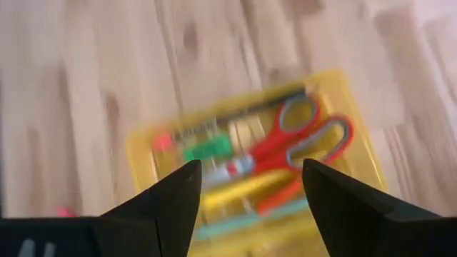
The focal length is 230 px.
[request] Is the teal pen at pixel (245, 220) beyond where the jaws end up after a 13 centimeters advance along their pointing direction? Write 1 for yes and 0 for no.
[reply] 0
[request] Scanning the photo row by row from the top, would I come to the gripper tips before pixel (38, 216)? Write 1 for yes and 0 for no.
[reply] 1
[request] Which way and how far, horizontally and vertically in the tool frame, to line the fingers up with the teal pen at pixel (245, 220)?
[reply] 0.1 centimeters to the right; 11.0 centimeters down
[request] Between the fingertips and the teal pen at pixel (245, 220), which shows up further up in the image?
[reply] the fingertips
